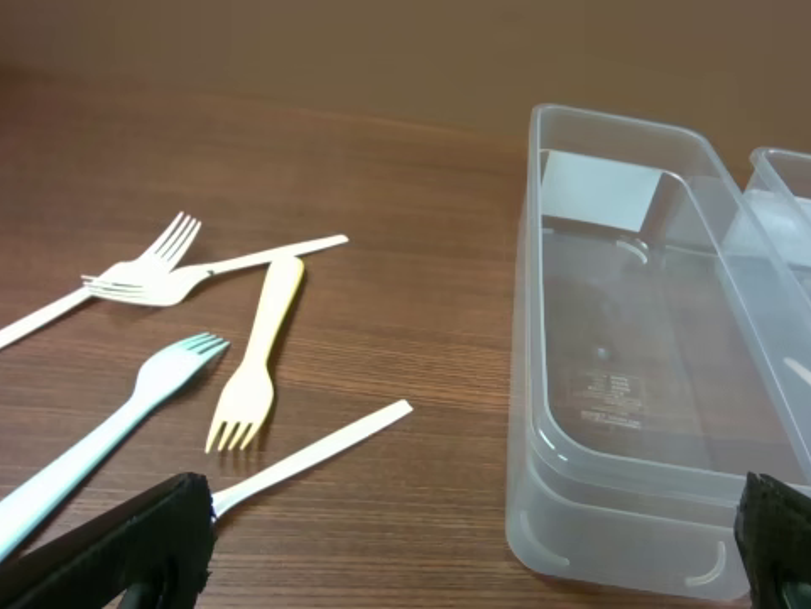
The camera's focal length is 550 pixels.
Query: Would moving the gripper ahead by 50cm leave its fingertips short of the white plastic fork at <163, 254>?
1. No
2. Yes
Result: 1
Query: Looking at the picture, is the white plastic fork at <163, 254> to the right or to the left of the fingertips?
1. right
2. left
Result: 2
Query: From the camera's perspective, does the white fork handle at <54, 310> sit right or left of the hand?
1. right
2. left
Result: 2
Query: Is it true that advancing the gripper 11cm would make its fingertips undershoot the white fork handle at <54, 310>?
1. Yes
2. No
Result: 1
